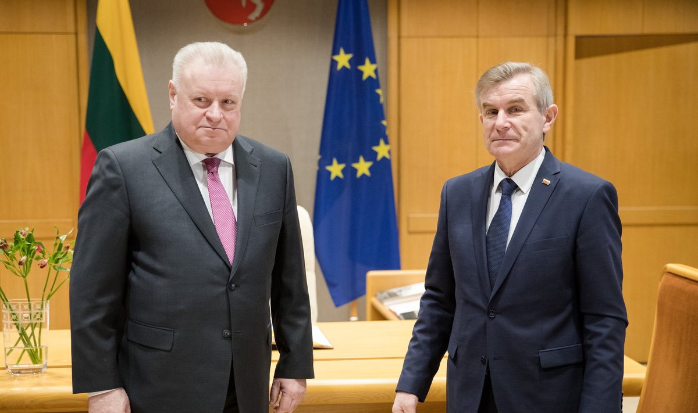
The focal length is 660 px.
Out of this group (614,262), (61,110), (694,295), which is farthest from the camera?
(61,110)

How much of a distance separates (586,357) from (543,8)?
3.93 metres

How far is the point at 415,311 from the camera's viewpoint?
3223 mm

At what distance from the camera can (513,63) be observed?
1.76 meters

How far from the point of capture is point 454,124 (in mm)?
4973

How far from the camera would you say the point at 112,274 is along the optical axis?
1674 millimetres

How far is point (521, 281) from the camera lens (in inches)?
65.0

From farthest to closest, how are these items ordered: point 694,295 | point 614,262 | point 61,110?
point 61,110
point 694,295
point 614,262

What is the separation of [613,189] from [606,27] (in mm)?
3830

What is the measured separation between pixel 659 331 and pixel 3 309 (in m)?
2.23

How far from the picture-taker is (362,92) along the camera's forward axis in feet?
15.8

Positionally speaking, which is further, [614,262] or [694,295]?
[694,295]

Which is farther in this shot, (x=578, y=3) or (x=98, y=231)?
(x=578, y=3)

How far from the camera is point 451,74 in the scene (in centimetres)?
494

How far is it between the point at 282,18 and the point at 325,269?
1.95 metres

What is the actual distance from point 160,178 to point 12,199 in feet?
11.6

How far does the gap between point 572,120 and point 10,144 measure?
411cm

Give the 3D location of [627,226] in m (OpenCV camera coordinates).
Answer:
(2.22, 0.16, 5.24)

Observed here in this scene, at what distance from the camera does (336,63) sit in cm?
479

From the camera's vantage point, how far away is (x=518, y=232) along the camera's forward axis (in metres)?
1.67

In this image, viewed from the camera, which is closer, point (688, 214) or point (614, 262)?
point (614, 262)

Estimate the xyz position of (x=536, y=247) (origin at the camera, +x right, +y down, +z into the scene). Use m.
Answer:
(0.47, 0.10, 1.65)

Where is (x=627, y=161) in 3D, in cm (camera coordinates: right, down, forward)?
(221, -36, 521)
